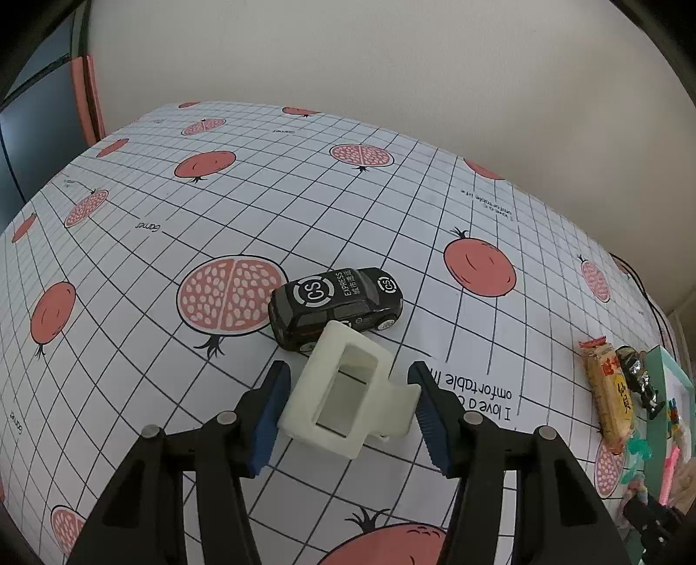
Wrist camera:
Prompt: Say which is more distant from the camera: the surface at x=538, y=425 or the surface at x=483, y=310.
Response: the surface at x=483, y=310

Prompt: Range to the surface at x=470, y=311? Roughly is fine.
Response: roughly 17 centimetres

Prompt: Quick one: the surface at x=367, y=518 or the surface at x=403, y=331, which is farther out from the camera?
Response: the surface at x=403, y=331

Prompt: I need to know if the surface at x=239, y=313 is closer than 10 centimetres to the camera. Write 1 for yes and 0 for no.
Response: 0

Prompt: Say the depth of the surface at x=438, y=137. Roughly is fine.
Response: roughly 37 centimetres

